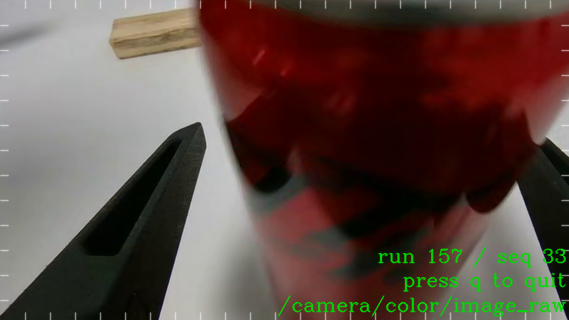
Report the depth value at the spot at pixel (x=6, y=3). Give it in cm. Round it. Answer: 38 cm
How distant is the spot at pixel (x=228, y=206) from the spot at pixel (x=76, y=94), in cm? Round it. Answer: 15 cm
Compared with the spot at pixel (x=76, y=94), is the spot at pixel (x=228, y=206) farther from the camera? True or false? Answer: false
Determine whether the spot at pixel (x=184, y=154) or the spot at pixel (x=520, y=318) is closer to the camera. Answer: the spot at pixel (x=184, y=154)
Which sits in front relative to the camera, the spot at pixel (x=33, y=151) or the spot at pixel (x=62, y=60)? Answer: the spot at pixel (x=33, y=151)
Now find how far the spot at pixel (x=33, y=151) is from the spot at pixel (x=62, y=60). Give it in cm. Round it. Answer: 10 cm
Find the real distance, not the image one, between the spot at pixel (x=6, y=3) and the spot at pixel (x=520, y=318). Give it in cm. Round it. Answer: 47 cm
